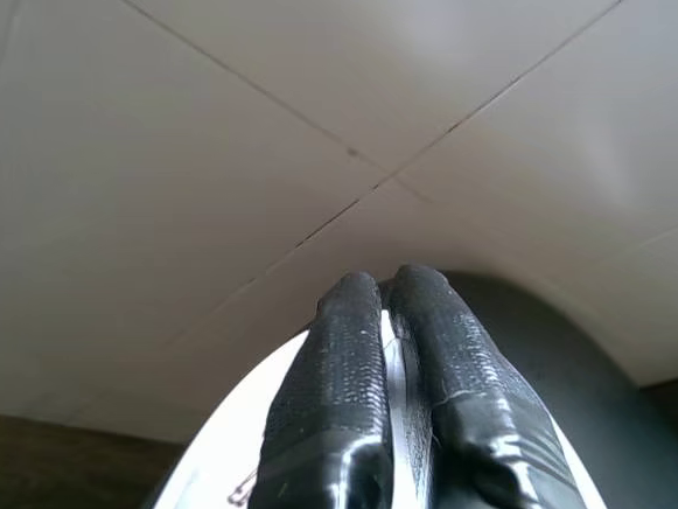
Query: Which is more close to camera, the spot at pixel (98, 134) or the spot at pixel (117, 33)?
a: the spot at pixel (98, 134) b: the spot at pixel (117, 33)
Result: b: the spot at pixel (117, 33)
Query: Compute the depth of the spot at pixel (100, 272) in camera coordinates.
a: 1202 millimetres b: 699 millimetres c: 237 millimetres d: 407 millimetres
Result: d: 407 millimetres
Query: I want to know how far the spot at pixel (200, 220) is from the camera.
a: 235 millimetres b: 790 millimetres c: 528 millimetres d: 352 millimetres
Result: d: 352 millimetres
Query: Which would the camera see as farther away: the spot at pixel (553, 143) or the spot at pixel (540, 51)?
a: the spot at pixel (553, 143) b: the spot at pixel (540, 51)
Result: a: the spot at pixel (553, 143)
Query: I need the actual distance from the spot at pixel (100, 272) to the spot at pixel (200, 220), not the on-screen one.
a: 255 millimetres b: 122 millimetres
Result: b: 122 millimetres
Query: Estimate depth: the spot at pixel (554, 255).
a: 383 millimetres b: 563 millimetres c: 828 millimetres
Result: a: 383 millimetres
Query: Between the spot at pixel (540, 51) and the spot at pixel (553, 143), what's the distance?
a: 132 millimetres b: 66 millimetres
Result: b: 66 millimetres
Query: How far is the spot at pixel (98, 134) located from the spot at pixel (554, 255)?
a: 555 millimetres b: 343 millimetres
Result: b: 343 millimetres
